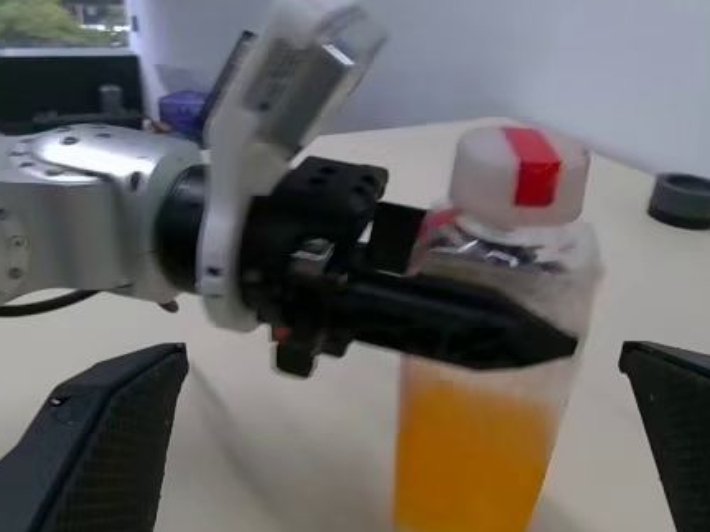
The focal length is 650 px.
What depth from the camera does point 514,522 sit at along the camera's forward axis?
255 mm

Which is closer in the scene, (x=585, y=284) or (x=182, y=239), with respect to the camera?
(x=585, y=284)

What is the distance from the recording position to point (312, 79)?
0.191m

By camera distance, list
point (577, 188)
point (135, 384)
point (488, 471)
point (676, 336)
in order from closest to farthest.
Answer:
point (135, 384)
point (577, 188)
point (488, 471)
point (676, 336)

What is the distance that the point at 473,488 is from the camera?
24.1 centimetres

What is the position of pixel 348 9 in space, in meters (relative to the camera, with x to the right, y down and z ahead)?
(-0.002, -0.075, 0.194)

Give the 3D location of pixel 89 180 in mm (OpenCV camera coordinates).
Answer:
(-94, -30, 231)

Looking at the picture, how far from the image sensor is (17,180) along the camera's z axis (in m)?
0.224

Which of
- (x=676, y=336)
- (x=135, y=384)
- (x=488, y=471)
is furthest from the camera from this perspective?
(x=676, y=336)

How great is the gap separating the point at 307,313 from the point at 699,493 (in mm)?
149

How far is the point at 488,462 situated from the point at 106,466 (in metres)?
0.184

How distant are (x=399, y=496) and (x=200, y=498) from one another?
94 millimetres

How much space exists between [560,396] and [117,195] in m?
0.170

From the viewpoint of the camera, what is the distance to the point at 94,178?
0.764 ft

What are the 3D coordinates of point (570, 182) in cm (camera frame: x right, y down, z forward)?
(6.0, -2.3, 18.3)

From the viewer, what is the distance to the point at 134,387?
0.264 ft

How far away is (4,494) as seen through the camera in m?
0.061

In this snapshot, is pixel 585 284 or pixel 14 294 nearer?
pixel 585 284

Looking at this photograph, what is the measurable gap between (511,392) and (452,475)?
0.050 m

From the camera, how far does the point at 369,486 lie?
0.307 m

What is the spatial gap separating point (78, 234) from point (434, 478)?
0.528 feet

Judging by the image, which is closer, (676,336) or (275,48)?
(275,48)

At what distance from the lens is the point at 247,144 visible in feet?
0.663
